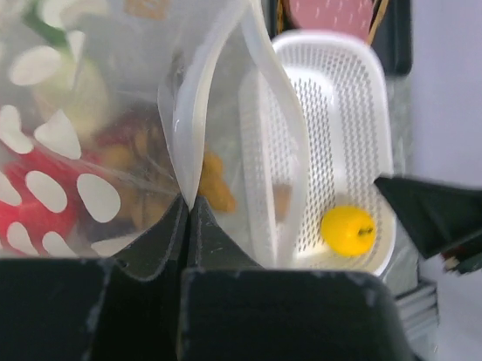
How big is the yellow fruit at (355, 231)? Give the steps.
True size ~ 8.1 cm
Endpoints: (320, 231), (375, 231)
Apparent size = 375 - 320 = 55 px
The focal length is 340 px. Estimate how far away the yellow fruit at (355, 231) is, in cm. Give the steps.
Distance from the camera = focal length * true size / apparent size = 340 * 8.1 / 55 = 50.1 cm
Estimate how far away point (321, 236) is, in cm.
56.0
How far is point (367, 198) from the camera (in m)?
0.555
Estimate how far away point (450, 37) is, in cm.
66.2
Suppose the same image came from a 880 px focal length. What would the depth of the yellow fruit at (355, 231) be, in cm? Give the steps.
Distance from the camera = focal length * true size / apparent size = 880 * 8.1 / 55 = 129.6 cm
